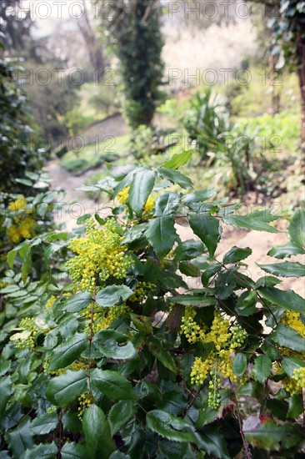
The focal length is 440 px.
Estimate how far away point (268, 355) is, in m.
0.437
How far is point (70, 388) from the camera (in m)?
0.414
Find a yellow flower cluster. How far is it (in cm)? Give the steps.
Position in the image: (97, 255)
Opposite edges: (78, 289), (116, 223)
Span in the image = √((116 - 78)² + (289 - 223)²) = 76 px
True span ≈ 8.7 cm
Depth = focal length × true span / span in the image = 440 × 8.7 / 76 = 50.4 cm
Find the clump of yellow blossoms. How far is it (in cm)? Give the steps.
Position in the image: (218, 352)
Opposite edges: (214, 313), (217, 407)
Span in the image = √((217 - 214)² + (407 - 313)²) = 94 px
True span ≈ 10.1 cm
Depth = focal length × true span / span in the image = 440 × 10.1 / 94 = 47.3 cm
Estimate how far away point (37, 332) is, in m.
0.553
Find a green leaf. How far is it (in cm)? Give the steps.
Position in the image: (253, 221)
Opposite edges: (223, 219), (277, 219)
Span in the image = 277 - 223 = 54 px
True span ≈ 5.8 cm
Depth = focal length × true span / span in the image = 440 × 5.8 / 54 = 47.3 cm
